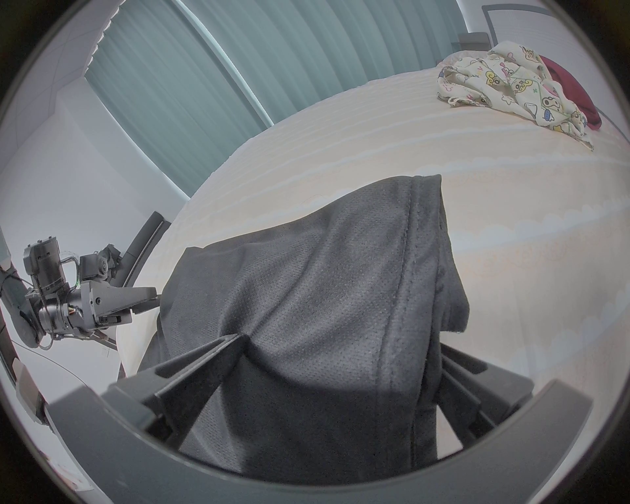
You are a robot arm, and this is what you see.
**Question:** Need the farther of the spot at pixel x=168, y=244 and the spot at pixel x=254, y=209 from the camera.
**Answer:** The spot at pixel x=168, y=244.

**Question:** Need the farther of the spot at pixel x=209, y=195 and the spot at pixel x=386, y=116 from the camera.
**Answer:** The spot at pixel x=209, y=195.

**Question:** Need the farther of the spot at pixel x=173, y=231 and the spot at pixel x=364, y=115 from the camera.
**Answer:** The spot at pixel x=173, y=231.

**Question:** If I'm looking through this camera, how far away is the spot at pixel x=327, y=102?
**Answer:** About 66.7 centimetres.

**Question:** need distance the spot at pixel x=173, y=231 to the spot at pixel x=386, y=116
**Answer:** About 73.9 centimetres.

**Question:** Estimate the distance that separates the spot at pixel x=168, y=244 and the spot at pixel x=209, y=195.
**Answer:** About 22.1 centimetres.

